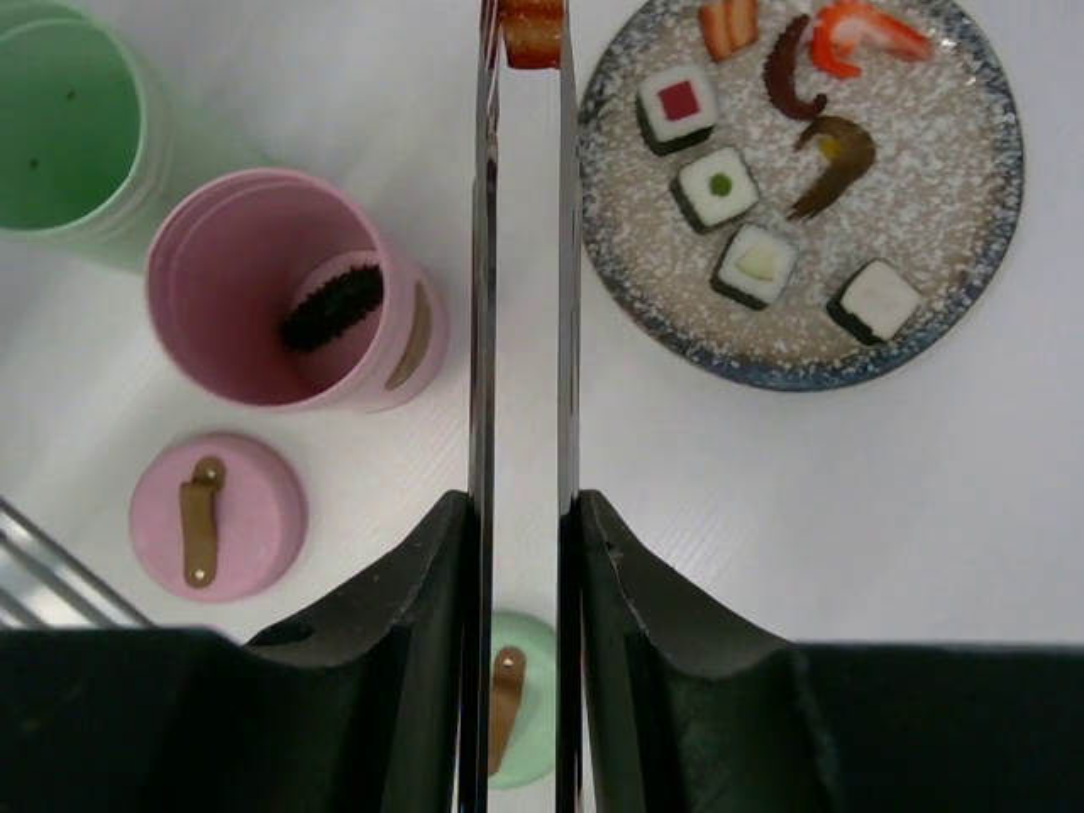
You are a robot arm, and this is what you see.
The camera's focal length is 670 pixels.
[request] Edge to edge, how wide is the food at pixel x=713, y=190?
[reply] 45 mm.
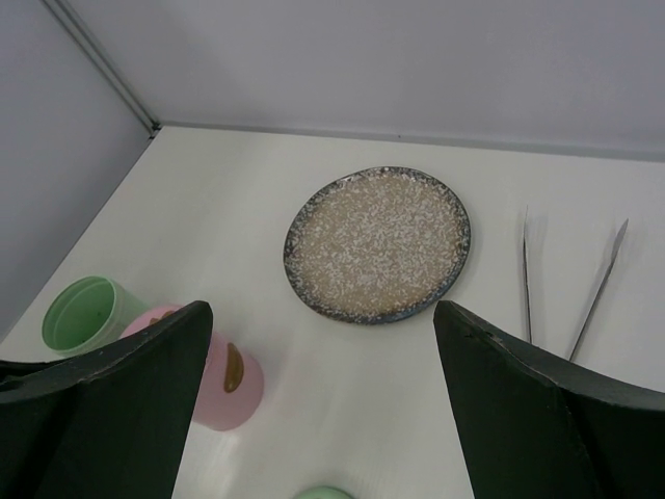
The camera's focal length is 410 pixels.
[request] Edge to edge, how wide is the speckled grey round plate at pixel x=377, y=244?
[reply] 273 mm.
